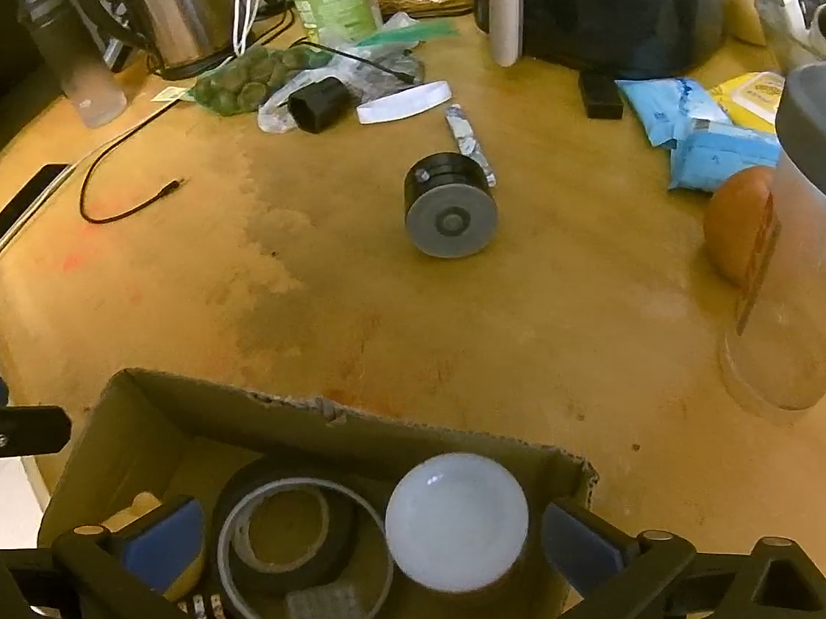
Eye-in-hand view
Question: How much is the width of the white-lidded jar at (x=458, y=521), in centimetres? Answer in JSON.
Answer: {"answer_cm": 5.4}

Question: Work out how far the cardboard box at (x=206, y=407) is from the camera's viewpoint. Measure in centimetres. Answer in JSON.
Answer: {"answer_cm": 26.9}

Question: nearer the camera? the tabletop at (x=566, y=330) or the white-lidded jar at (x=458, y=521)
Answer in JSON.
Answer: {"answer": "white-lidded jar"}

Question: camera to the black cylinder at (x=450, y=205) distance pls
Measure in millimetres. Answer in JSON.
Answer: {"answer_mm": 322}

